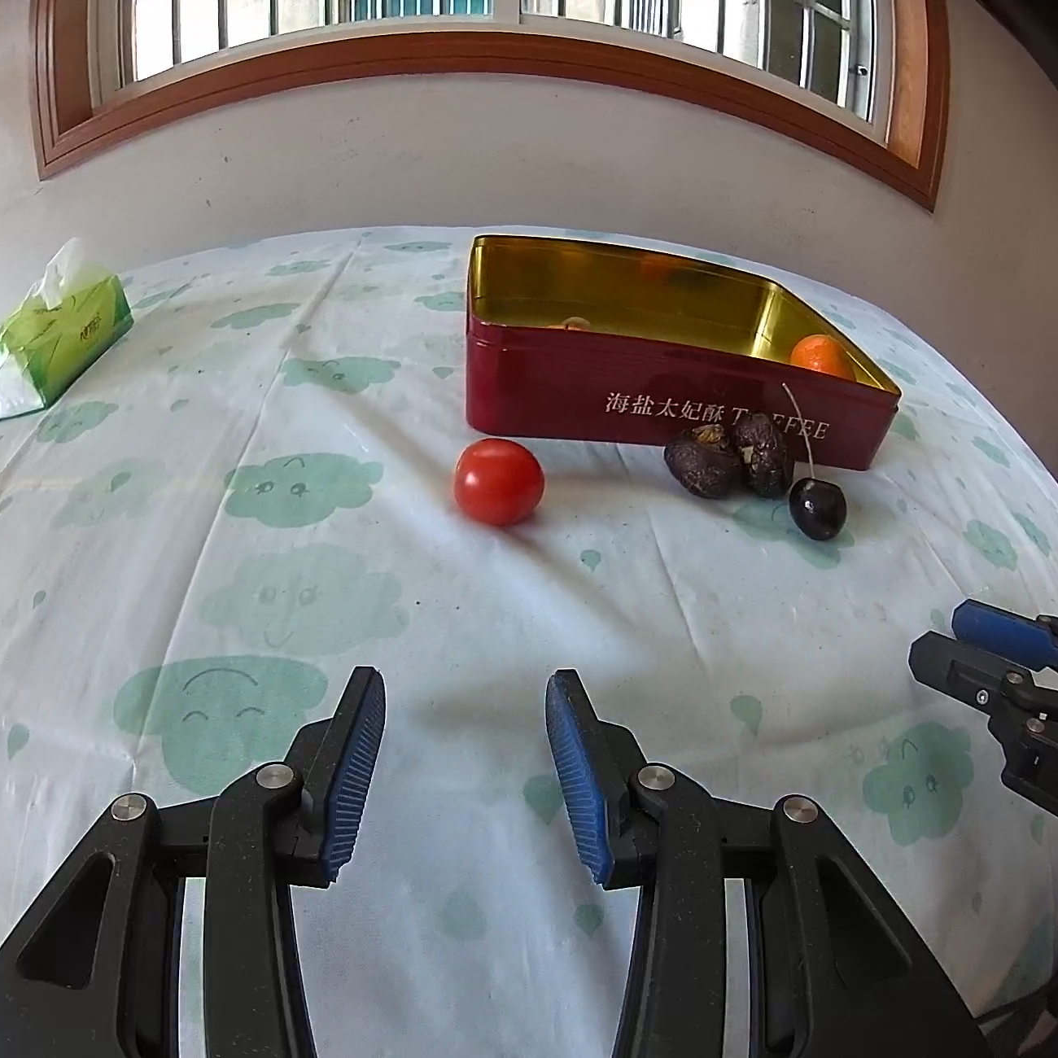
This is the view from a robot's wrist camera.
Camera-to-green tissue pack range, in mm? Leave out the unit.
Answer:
264
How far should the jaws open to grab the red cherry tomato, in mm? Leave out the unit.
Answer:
30
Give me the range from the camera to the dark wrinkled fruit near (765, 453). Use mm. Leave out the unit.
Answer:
174
